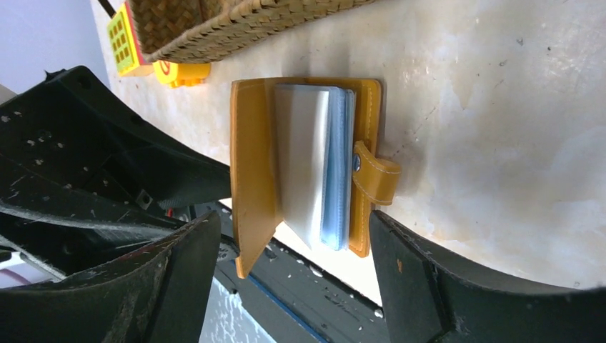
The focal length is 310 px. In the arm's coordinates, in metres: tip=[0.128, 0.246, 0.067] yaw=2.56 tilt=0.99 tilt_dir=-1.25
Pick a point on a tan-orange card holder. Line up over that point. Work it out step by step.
Tan-orange card holder: pixel (255, 199)
Spot straight below the gripper: (352, 194)
Gap right in the image ≈ -0.040 m
Gap up in the image ≈ -0.006 m
Image right, in the arm's axes = (cos(yaw), sin(yaw)) = (cos(2.56), sin(2.56)) = (-0.836, 0.549)
Image up, in the arm's axes = (-sin(yaw), cos(yaw)) = (-0.549, -0.836)
Move = gap right * image right + gap up * image up = -0.040 * (-0.836, 0.549) + (-0.006) * (-0.549, -0.836) = (0.037, -0.017) m
Goal = tip + move = (0.128, 0.246) + (0.037, -0.017) = (0.165, 0.229) m
Length of the move = sqrt(0.037^2 + (-0.017)^2) = 0.041 m
Lined up before moving (within 0.02 m)? 0.041 >= 0.02, so no
